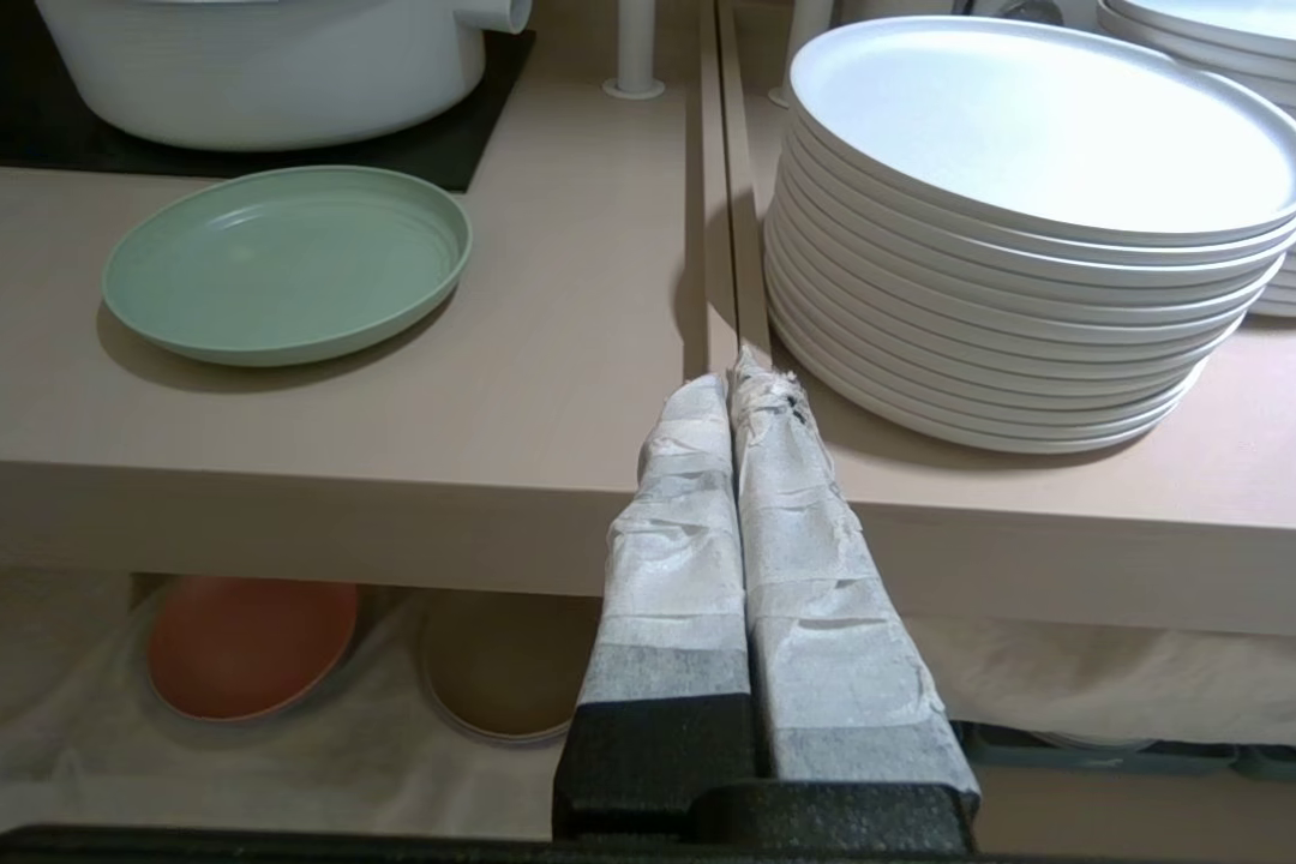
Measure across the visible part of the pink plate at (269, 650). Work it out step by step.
True size ≈ 18.0 cm
Opposite edges: (146, 646), (349, 653)
Size in the image = √((349 − 146)² + (653 − 646)²) = 203 px
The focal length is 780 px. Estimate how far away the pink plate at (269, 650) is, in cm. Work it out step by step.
Depth = focal length × true size ÷ size in the image = 780 × 18.0 ÷ 203 = 69.2 cm
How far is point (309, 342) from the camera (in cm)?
35.9
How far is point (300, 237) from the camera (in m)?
0.435
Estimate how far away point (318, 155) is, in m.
0.556
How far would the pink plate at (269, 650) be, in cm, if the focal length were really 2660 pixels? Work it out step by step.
Depth = focal length × true size ÷ size in the image = 2660 × 18.0 ÷ 203 = 235.9 cm
